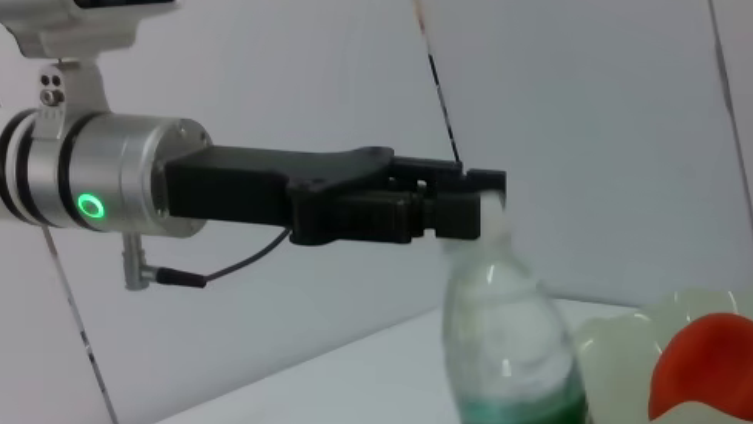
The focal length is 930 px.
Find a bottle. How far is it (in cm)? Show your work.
Pixel: (519, 393)
Opposite edges: (458, 407), (580, 376)
Apparent span = sqrt((580 - 458)**2 + (407 - 376)**2) = 126 px
Actual span ~ 5.7 cm
Depth = focal length * actual span / apparent span = 930 * 5.7 / 126 = 42.1 cm
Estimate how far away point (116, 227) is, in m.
0.421
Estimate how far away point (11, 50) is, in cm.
78.9
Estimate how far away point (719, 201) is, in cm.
71.4
